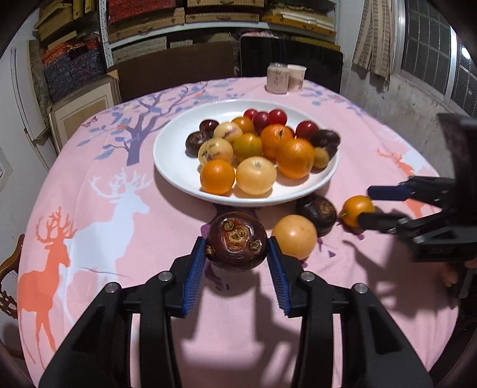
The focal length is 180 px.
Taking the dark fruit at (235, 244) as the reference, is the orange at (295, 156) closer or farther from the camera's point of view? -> farther
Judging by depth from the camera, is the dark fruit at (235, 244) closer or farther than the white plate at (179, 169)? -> closer
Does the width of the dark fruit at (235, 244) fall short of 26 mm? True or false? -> False
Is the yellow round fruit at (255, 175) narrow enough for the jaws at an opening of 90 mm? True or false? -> True
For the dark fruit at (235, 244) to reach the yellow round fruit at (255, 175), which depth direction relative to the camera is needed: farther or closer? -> farther
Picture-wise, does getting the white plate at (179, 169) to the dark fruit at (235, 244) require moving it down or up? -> down
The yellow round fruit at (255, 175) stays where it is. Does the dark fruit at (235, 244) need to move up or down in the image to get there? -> up
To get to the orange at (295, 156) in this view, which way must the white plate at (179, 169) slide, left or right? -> right
